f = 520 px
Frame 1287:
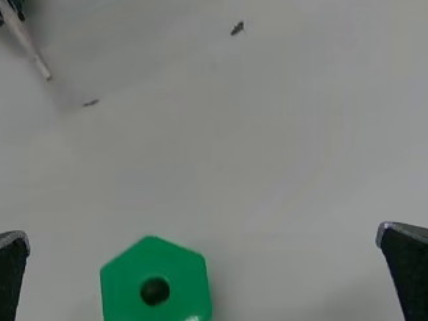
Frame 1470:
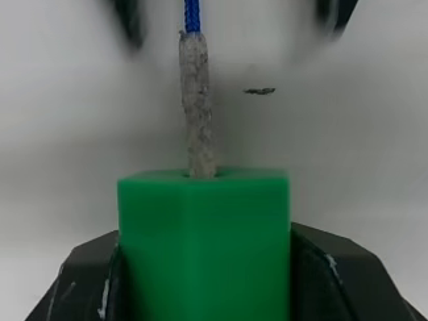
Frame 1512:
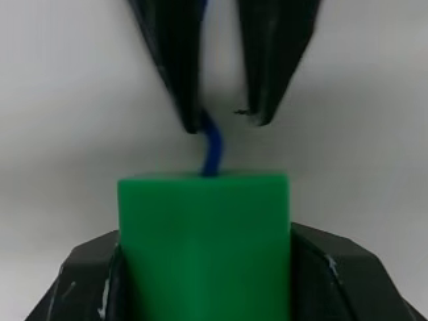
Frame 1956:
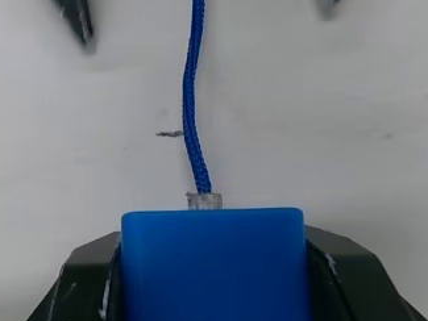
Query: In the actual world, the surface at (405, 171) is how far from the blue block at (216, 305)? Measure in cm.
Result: 5.8
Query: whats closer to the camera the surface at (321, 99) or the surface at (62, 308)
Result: surface at (62, 308)
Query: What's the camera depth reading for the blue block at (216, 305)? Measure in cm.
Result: 7.8
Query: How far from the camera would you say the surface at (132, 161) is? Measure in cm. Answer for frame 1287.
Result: 18.7
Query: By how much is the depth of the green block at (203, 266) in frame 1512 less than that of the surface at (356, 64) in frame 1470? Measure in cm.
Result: 3.3
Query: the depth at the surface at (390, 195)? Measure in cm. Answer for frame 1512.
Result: 11.3
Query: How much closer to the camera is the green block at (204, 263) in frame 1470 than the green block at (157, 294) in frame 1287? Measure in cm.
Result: 6.7
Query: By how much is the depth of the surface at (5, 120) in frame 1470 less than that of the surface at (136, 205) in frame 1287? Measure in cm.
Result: 7.3
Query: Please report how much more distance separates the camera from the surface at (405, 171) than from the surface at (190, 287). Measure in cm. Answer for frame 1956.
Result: 3.6
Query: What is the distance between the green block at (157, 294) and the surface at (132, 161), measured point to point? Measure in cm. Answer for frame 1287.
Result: 5.8
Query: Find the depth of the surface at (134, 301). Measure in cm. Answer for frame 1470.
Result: 8.2
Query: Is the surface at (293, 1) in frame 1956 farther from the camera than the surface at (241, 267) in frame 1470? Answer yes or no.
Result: Yes
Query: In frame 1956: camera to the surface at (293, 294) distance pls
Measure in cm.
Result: 8.0
